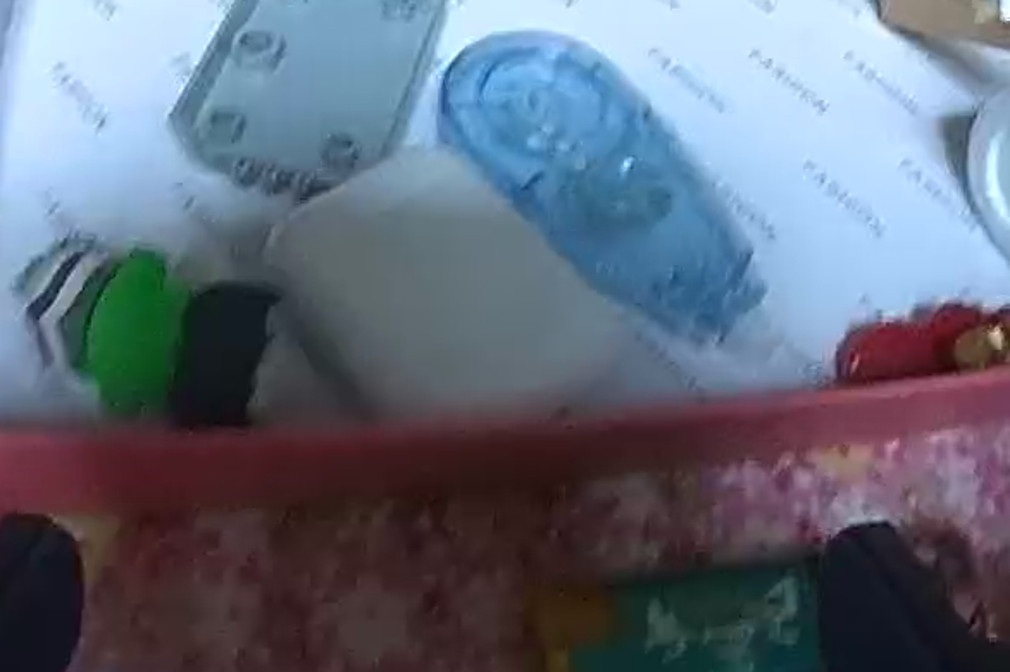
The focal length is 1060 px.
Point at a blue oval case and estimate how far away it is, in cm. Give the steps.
Location: (592, 180)
Edge pixels: (470, 47), (743, 315)
Apparent span = √((743 − 470)² + (315 − 47)²) = 383 px
Physical span ≈ 7.7 cm
Distance = focal length × physical span / apparent span = 1060 × 7.7 / 383 = 21.3 cm
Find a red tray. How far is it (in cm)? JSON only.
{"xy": [488, 438], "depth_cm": 14.9}
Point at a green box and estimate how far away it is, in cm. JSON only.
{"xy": [686, 636], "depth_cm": 15.1}
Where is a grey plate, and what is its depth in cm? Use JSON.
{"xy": [307, 76], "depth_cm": 21.5}
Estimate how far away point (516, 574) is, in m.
0.17
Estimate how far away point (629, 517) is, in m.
0.17
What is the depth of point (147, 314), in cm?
16.1
